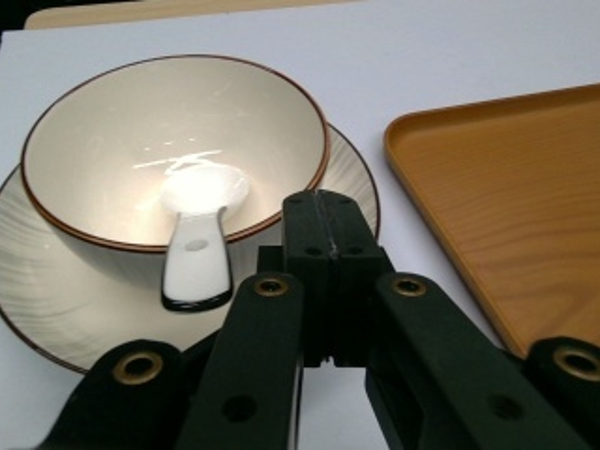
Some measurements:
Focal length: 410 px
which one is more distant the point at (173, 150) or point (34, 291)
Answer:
the point at (173, 150)
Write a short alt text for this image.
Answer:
A black gripper in front of a cream bowl with a white spoon in it, set on a plate beside a brown tray.
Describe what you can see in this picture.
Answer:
A cream bowl with a brown rim sits on a matching plate, with a white spoon resting in the bowl. To the right is part of a brown wooden-looking tray, and all of it is on a white surface. A black gripper reaches in from the bottom of the view.
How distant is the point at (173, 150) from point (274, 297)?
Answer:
around 148 millimetres
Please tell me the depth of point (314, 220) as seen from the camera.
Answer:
around 100 millimetres
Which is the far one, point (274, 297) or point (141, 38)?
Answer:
point (141, 38)
